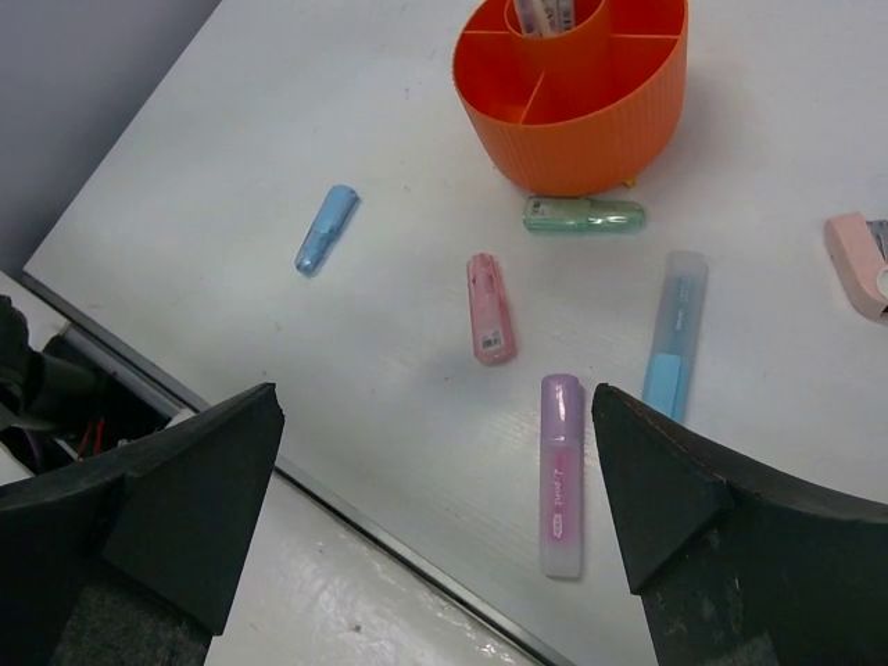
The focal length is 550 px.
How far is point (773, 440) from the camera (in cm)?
30.2
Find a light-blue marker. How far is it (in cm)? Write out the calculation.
Position in the image: (676, 337)
Edge pixels: (653, 332), (697, 339)
Size in pixels = √((697 - 653)² + (339 - 332)²) = 45 px
Physical size ≈ 2.6 cm
Distance = focal length × physical size / size in pixels = 550 × 2.6 / 45 = 31.8 cm
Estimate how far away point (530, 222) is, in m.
0.398
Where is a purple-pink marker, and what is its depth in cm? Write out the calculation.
Position in the image: (562, 476)
Edge pixels: (559, 579), (563, 375)
Size in pixels = √((563 - 559)² + (579 - 375)²) = 204 px
Physical size ≈ 11.8 cm
Distance = focal length × physical size / size in pixels = 550 × 11.8 / 204 = 31.8 cm
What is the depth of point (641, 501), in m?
0.109
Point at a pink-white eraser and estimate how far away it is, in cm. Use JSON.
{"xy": [860, 265], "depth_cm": 29.9}
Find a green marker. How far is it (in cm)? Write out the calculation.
Position in the image: (583, 214)
Edge pixels: (523, 215), (644, 215)
Size in pixels = 644 - 523 = 121 px
Physical size ≈ 8.4 cm
Distance = focal length × physical size / size in pixels = 550 × 8.4 / 121 = 38.2 cm
